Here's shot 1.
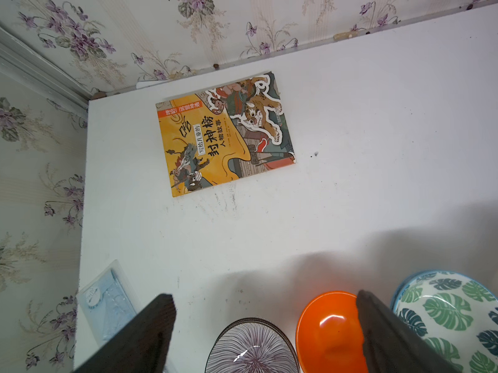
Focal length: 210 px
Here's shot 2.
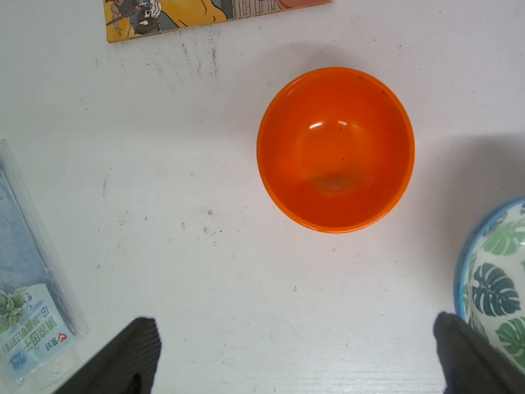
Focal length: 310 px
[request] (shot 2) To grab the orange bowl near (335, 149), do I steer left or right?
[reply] right
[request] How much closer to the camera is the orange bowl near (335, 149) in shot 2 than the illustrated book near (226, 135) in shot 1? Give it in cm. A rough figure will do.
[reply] 12 cm
